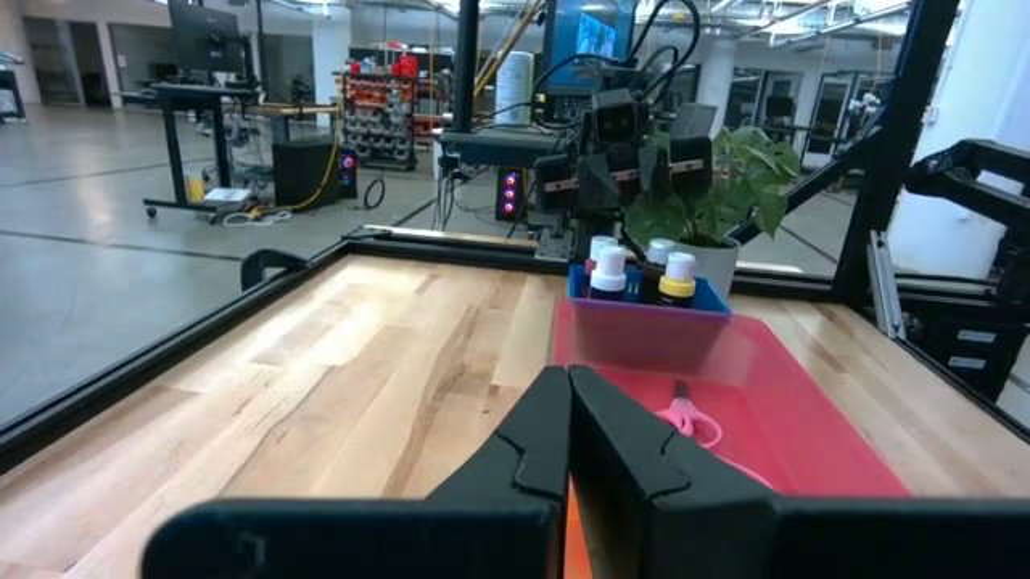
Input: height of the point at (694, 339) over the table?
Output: Its height is 3.7 centimeters.
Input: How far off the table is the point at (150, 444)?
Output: It's 0.0 centimeters up.
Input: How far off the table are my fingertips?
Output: The drop is 18.8 centimeters.
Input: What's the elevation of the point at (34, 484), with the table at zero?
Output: It's 0.0 centimeters up.
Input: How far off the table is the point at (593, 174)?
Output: Its height is 16.5 centimeters.
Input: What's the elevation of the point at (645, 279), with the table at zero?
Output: It's 7.2 centimeters up.
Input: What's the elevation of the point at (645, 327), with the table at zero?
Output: Its height is 4.4 centimeters.
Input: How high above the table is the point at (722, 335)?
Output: Its height is 4.4 centimeters.
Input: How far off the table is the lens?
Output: It's 24.6 centimeters up.
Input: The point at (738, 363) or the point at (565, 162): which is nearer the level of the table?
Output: The point at (738, 363) is lower.
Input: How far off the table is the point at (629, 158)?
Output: Its height is 18.2 centimeters.
